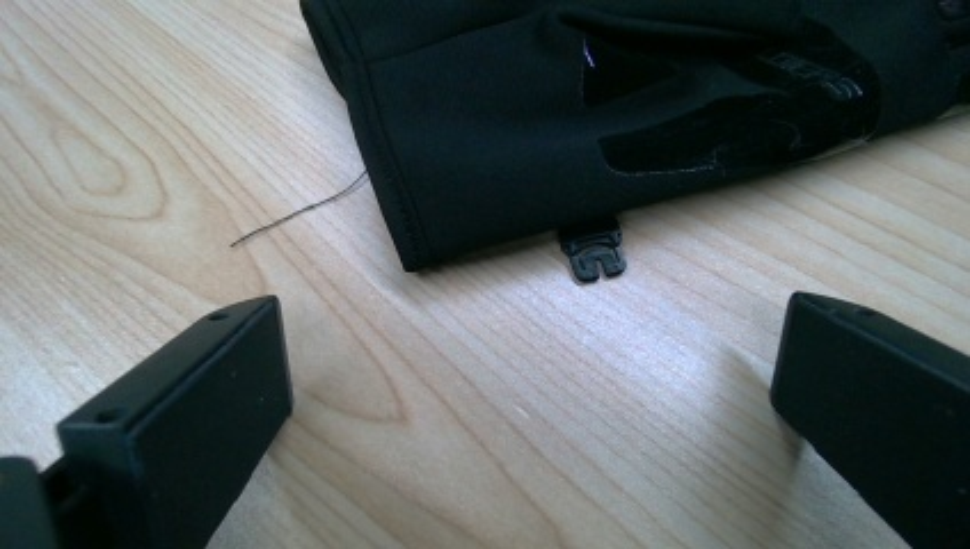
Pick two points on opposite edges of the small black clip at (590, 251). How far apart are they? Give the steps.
Physical size ~ 1.2 cm
Opposite edges: (568, 257), (621, 244)
Size in the image = sqrt((621 - 568)**2 + (257 - 244)**2) = 55 px
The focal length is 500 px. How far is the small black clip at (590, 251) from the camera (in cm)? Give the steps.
Distance from the camera = focal length * physical size / size in the image = 500 * 1.2 / 55 = 10.9 cm
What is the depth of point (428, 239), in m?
0.100
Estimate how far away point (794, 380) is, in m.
0.079
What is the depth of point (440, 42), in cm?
11.7
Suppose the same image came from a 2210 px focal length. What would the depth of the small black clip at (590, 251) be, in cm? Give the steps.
Distance from the camera = focal length * physical size / size in the image = 2210 * 1.2 / 55 = 48.2 cm
